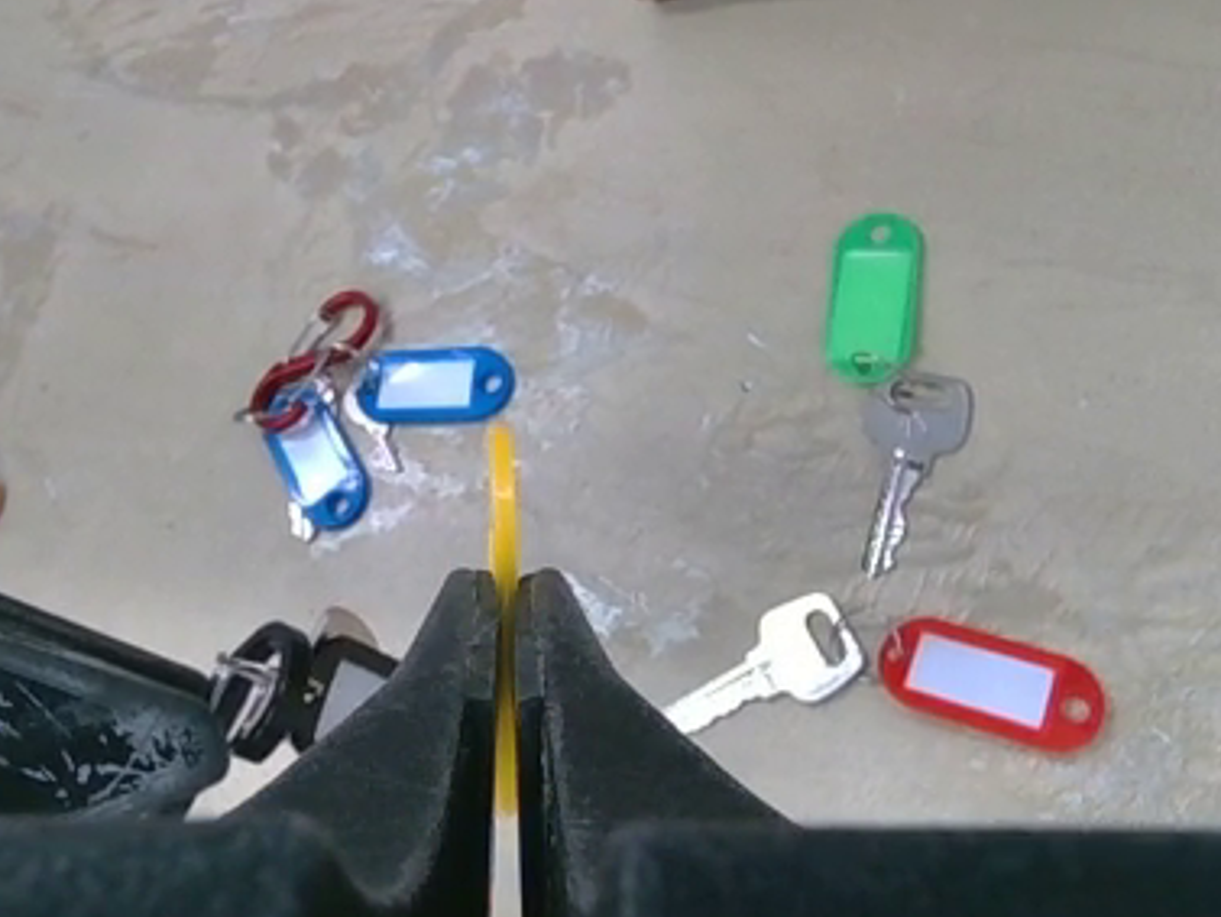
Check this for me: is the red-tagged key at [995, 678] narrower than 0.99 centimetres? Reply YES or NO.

NO

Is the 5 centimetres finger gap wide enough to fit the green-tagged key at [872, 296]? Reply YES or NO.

YES

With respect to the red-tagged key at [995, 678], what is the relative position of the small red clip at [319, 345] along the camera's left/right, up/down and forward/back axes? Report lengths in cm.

left: 16.8 centimetres / up: 8.5 centimetres / forward: 11.0 centimetres

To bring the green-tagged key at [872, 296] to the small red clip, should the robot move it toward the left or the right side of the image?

left

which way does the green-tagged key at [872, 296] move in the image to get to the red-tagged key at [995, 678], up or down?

down

